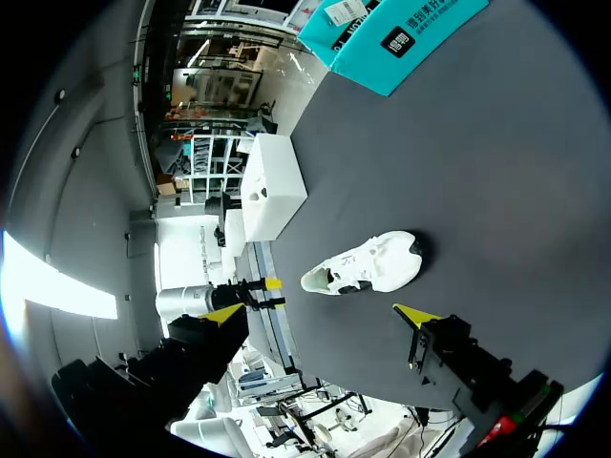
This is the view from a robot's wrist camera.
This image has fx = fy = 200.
- the sneaker seen at x=368, y=266 observed depth: 34.4 centimeters
- point x=371, y=180 observed depth: 42.1 centimeters
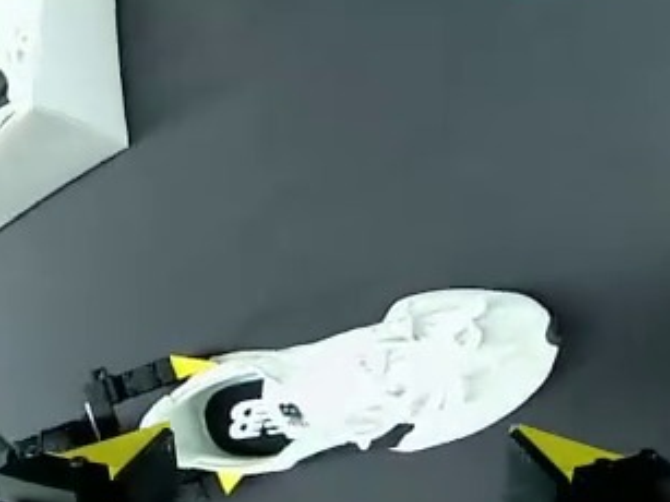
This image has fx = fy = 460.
- the shoe seen at x=374, y=376 observed depth: 27.2 centimeters
- point x=623, y=22 observed depth: 32.5 centimeters
